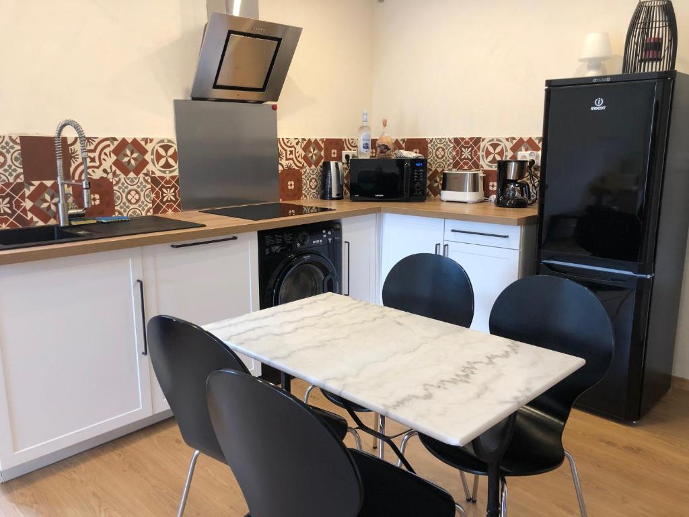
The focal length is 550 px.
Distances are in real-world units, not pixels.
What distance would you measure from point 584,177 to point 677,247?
24.3 inches

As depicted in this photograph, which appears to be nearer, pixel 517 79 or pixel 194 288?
pixel 194 288

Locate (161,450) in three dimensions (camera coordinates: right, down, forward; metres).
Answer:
(-0.75, 0.79, 2.27)

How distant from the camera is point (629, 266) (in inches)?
93.4

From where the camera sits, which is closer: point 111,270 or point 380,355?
point 380,355

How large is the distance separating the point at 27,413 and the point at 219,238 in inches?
39.5

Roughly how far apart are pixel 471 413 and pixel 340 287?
2.11 m

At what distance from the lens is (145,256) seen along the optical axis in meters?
2.23

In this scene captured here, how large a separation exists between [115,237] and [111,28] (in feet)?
3.64

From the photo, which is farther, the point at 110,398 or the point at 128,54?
the point at 128,54

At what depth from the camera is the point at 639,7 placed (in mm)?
2488

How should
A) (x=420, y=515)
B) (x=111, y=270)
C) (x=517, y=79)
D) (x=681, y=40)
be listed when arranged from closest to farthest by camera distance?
1. (x=420, y=515)
2. (x=111, y=270)
3. (x=681, y=40)
4. (x=517, y=79)

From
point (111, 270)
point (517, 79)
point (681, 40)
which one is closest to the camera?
point (111, 270)

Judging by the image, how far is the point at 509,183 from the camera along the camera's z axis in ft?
9.84

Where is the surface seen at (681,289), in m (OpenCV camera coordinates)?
(1.70, 0.16, 2.78)

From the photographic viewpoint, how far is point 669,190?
2.37 meters

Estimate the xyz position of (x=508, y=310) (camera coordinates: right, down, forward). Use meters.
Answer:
(0.52, 0.17, 1.75)

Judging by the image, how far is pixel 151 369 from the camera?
233cm

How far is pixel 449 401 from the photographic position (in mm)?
1103

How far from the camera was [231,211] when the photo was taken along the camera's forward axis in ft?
9.75

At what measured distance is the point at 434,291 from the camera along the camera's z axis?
2027 mm

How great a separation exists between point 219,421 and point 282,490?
17 centimetres

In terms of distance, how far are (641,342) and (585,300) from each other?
1056 mm
